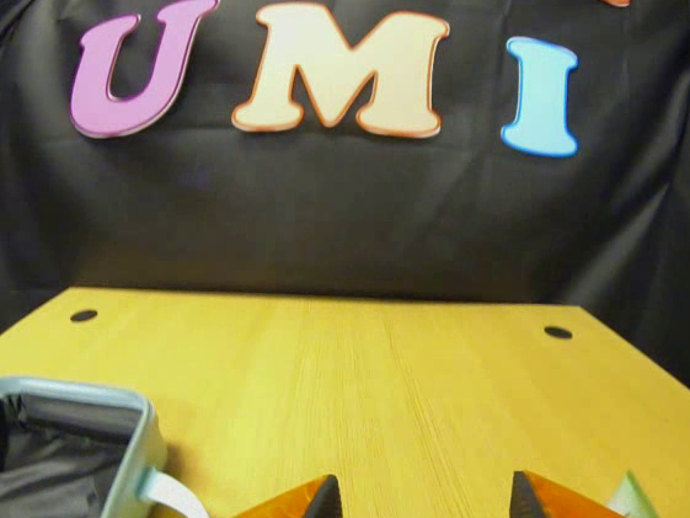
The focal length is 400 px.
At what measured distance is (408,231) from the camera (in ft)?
2.203

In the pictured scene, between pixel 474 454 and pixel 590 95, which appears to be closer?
pixel 474 454

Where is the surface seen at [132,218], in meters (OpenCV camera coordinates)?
(-0.396, -0.098, 0.651)

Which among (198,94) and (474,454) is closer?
(474,454)

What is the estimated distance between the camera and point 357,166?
2.083 ft

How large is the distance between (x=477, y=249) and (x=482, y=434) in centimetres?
43.1

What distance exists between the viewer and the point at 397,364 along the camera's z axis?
46.6 centimetres

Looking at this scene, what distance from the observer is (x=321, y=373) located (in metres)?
0.444

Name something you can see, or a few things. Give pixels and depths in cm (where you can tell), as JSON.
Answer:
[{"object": "wooden table", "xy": [384, 384], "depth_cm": 42.1}, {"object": "open suitcase", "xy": [14, 471]}, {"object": "white handle", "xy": [176, 496], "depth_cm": 20.1}]

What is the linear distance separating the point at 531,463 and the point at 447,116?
59.0cm

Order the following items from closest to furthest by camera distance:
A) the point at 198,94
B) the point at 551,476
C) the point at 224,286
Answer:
the point at 551,476, the point at 198,94, the point at 224,286

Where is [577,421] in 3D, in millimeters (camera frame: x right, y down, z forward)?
(245, 195, 334)

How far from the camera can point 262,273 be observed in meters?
0.691

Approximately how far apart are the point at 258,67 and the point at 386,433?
2.064 feet

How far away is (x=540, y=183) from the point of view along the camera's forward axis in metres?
0.643

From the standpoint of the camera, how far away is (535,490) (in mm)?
98

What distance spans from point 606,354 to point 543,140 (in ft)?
1.449

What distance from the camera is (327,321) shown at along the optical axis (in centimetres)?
58.9
